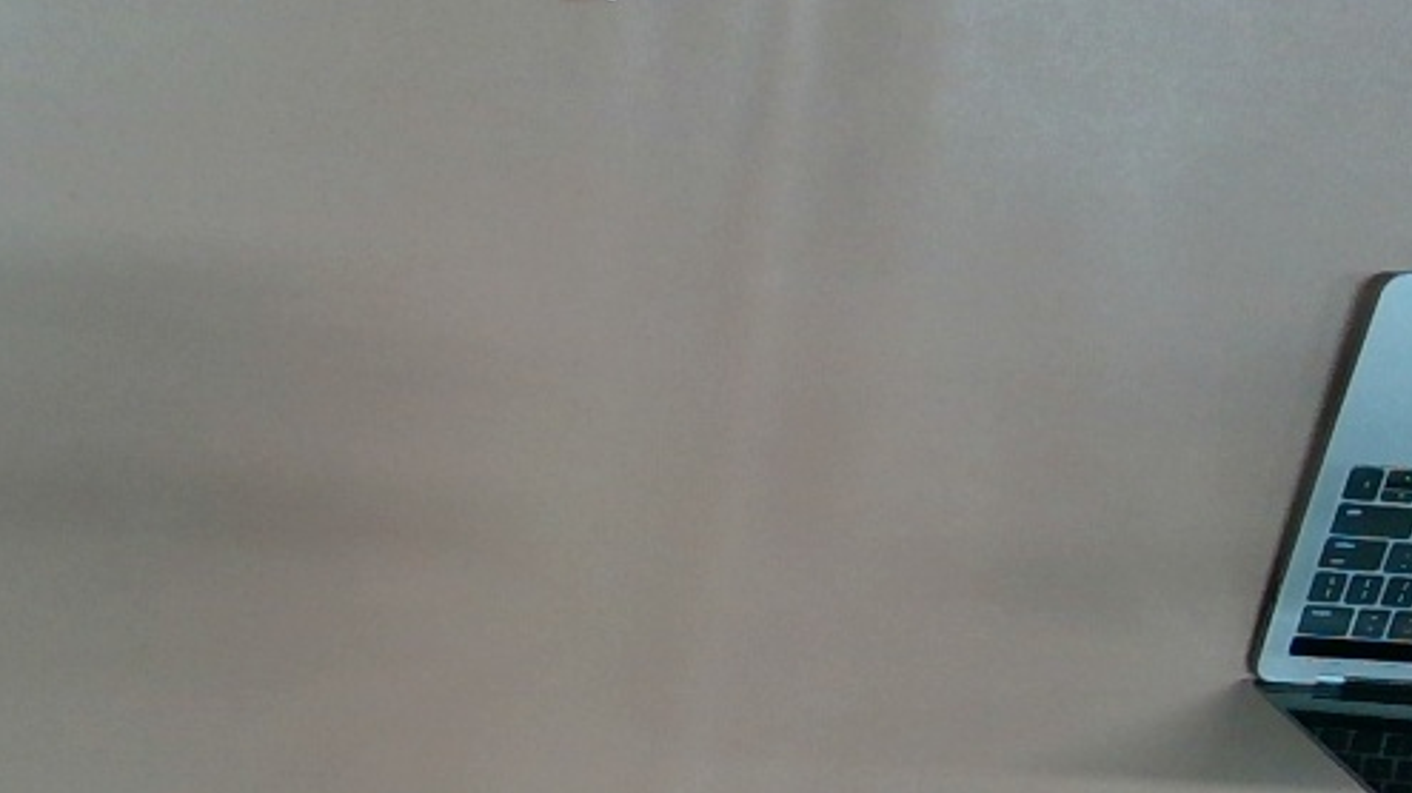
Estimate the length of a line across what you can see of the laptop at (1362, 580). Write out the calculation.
Actual size ≈ 22.3 cm
Opposite edges: (1362, 298), (1362, 780)
Size in the image = 780 - 298 = 482 px
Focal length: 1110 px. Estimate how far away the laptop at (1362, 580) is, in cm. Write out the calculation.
Depth = focal length × actual size / size in the image = 1110 × 22.3 / 482 = 51.4 cm
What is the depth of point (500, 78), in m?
0.478
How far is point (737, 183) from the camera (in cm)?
49.2
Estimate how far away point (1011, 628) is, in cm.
56.9
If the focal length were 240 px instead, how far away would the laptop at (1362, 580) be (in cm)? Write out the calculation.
Depth = focal length × actual size / size in the image = 240 × 22.3 / 482 = 11.1 cm
